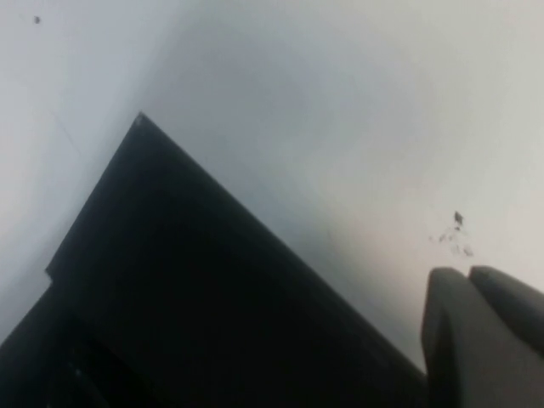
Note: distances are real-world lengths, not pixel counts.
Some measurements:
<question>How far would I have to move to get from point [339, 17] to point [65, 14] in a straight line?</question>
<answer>around 13.5 centimeters</answer>
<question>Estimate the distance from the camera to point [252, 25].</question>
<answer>around 23.3 centimeters</answer>
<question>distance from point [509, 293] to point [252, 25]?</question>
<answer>around 17.6 centimeters</answer>
